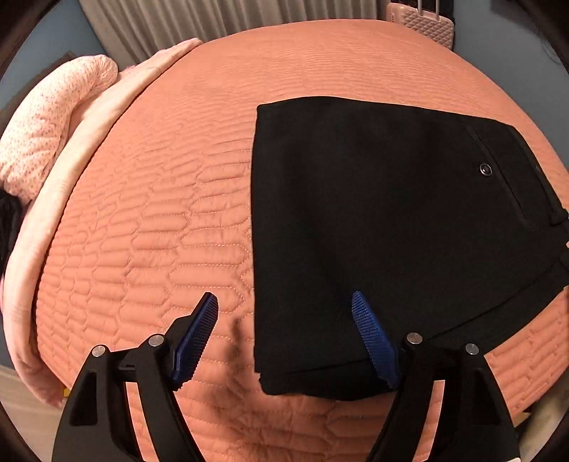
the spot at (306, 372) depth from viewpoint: 14 centimetres
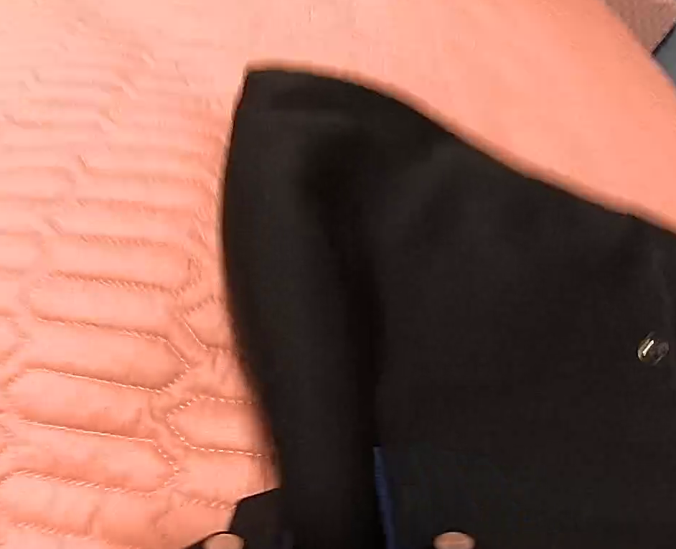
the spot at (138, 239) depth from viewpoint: 19 centimetres
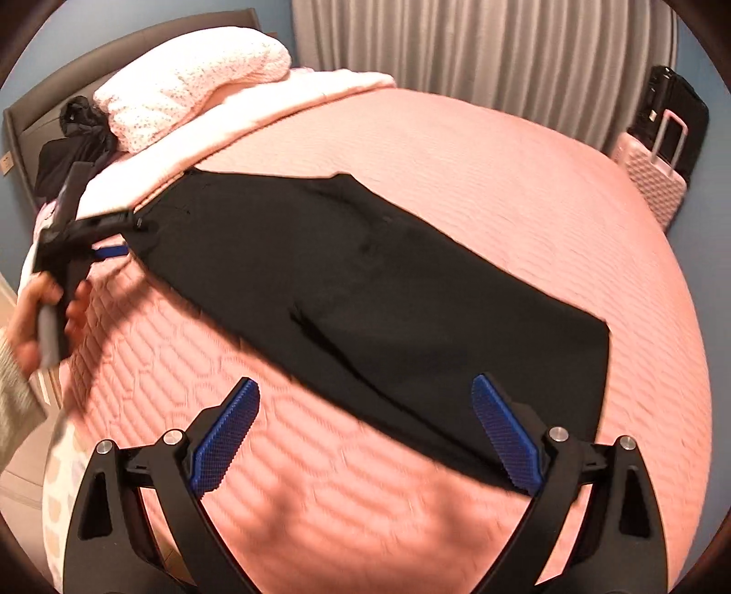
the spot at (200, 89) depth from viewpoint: 71 centimetres
